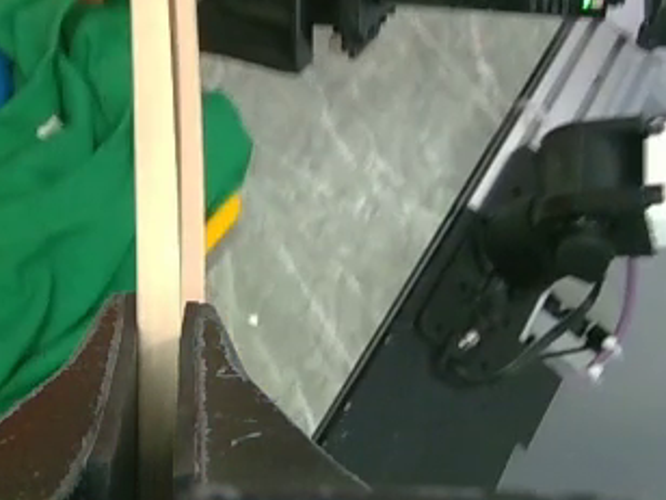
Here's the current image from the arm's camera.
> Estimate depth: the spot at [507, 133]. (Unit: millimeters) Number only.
708
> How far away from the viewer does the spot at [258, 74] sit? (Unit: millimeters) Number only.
618
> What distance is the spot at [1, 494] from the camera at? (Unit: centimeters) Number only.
7
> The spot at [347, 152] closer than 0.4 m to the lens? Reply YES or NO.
NO.
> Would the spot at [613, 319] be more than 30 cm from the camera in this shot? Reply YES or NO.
YES.
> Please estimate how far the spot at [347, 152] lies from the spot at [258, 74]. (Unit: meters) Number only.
0.09
